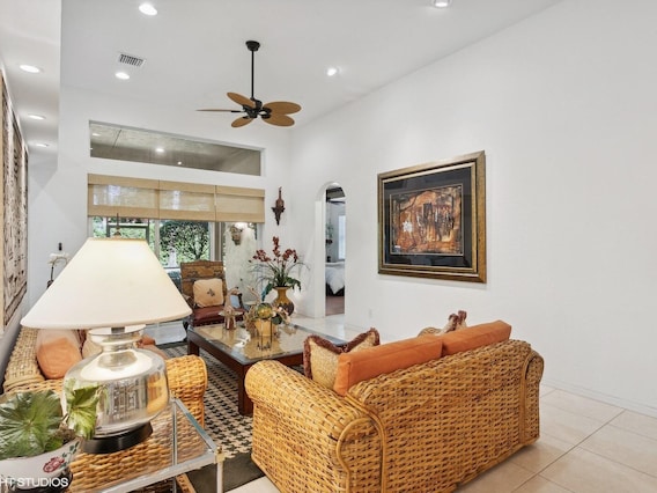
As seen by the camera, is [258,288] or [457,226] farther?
[258,288]

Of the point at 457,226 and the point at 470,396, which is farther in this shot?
the point at 457,226

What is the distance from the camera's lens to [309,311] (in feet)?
22.7

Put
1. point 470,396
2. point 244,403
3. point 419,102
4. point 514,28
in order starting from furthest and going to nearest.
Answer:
point 419,102
point 514,28
point 244,403
point 470,396

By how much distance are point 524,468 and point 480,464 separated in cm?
34

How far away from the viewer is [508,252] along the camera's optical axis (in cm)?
387

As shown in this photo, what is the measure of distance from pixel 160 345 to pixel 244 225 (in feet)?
8.63

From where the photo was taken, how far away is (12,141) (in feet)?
8.28

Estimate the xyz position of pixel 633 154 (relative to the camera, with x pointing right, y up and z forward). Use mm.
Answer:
(2438, 735, 2991)

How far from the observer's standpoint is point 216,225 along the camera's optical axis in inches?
265

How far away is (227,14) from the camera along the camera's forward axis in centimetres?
372

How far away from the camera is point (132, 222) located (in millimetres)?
6006

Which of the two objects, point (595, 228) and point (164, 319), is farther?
point (595, 228)

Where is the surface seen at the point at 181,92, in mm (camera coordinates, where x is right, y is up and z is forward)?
(-2097, 2205, 5582)

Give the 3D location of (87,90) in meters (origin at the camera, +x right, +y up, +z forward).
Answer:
(-3.36, 2.17, 5.51)

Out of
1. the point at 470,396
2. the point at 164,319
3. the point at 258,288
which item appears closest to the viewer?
the point at 164,319

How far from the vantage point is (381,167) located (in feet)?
17.5

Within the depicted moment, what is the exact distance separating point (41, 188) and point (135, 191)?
1130 millimetres

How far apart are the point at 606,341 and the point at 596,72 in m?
2.29

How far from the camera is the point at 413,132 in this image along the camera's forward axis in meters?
4.89

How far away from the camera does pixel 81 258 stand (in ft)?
4.63

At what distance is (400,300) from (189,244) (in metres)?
3.66

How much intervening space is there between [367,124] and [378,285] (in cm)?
234
